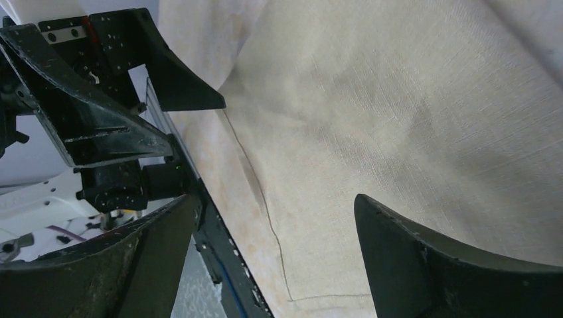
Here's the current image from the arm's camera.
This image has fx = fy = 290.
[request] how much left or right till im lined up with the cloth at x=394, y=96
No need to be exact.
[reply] I'd say 3 in right.
